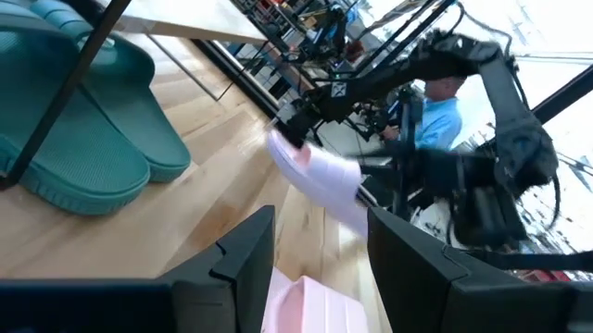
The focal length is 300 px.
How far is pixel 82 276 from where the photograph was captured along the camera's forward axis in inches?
7.25

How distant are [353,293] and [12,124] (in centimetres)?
41.3

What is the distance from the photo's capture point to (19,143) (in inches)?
7.42

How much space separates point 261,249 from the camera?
0.255 ft

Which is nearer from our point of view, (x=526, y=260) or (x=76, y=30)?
(x=76, y=30)

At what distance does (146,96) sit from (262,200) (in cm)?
19.1

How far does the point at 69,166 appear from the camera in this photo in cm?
20.7

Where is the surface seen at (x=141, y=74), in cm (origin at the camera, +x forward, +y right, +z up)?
(33.6, -17.8, 10.6)

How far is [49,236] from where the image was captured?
7.32 inches

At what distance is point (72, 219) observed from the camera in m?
0.203

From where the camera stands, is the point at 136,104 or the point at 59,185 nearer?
the point at 59,185

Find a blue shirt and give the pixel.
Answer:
(439, 122)

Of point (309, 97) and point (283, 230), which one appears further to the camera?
point (309, 97)

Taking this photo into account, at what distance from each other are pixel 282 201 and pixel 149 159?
227 mm

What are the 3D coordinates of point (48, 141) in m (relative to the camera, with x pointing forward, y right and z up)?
(0.208, -0.175, 0.019)

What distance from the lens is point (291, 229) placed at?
42.3 cm

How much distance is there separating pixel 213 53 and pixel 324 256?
1.649 feet

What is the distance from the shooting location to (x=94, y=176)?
8.47 inches
